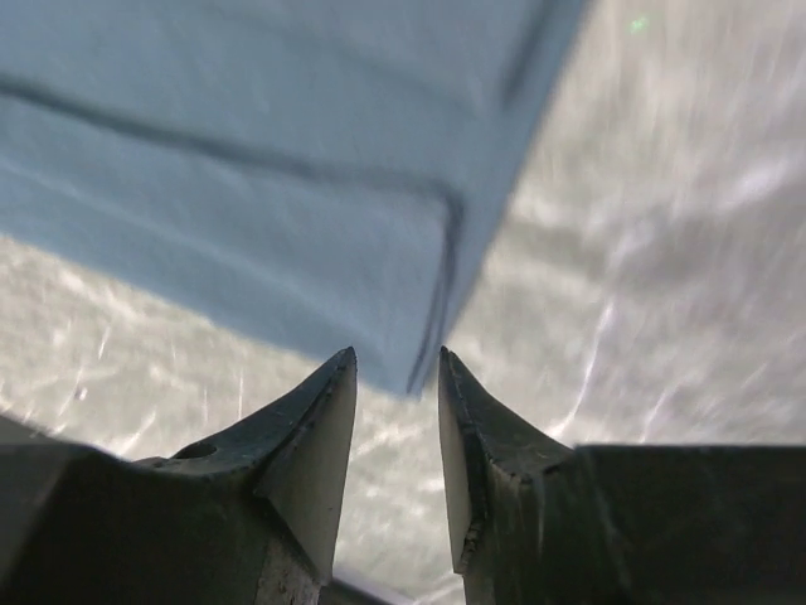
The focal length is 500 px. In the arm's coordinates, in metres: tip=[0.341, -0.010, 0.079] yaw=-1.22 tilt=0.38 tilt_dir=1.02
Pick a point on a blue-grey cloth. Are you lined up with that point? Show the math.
Blue-grey cloth: pixel (292, 167)
Where the gripper would land: (441, 257)
Offset right in the image ≈ -0.061 m
Offset up in the image ≈ 0.033 m
Image right, in the arm's axes = (cos(yaw), sin(yaw)) = (cos(-1.22), sin(-1.22)) = (0.344, -0.939)
Image up, in the arm's axes = (-sin(yaw), cos(yaw)) = (0.939, 0.344)
Move = offset right * image right + offset up * image up = -0.061 * (0.344, -0.939) + 0.033 * (0.939, 0.344) = (0.010, 0.069) m
New position = tip + move = (0.341, -0.010) + (0.010, 0.069) = (0.351, 0.059) m
Length of the move = sqrt(0.010^2 + 0.069^2) = 0.070 m
Lined up (within 0.02 m)? 0.070 >= 0.02, so no
